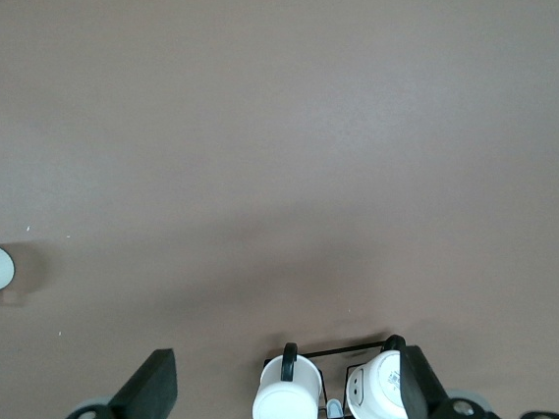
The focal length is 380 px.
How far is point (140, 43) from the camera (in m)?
0.573
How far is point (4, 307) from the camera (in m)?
0.641
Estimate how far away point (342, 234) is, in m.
0.612
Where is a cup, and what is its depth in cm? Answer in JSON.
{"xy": [290, 386], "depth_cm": 50.9}
